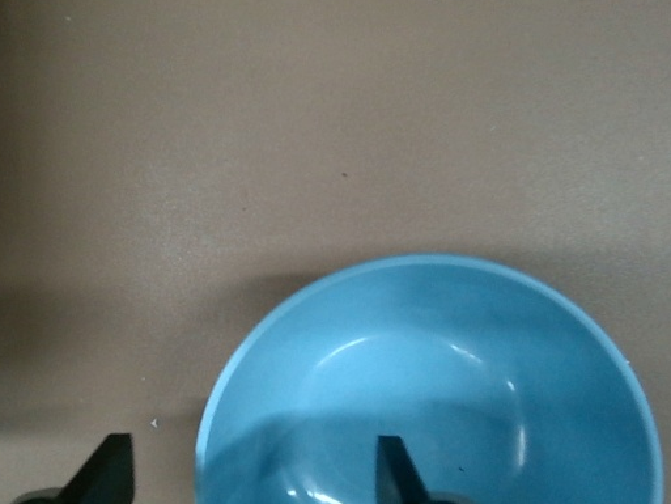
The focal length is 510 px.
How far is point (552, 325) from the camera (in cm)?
15.8
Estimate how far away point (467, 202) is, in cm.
19.0
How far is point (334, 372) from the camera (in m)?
0.19
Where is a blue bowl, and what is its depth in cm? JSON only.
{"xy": [453, 380], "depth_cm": 18.6}
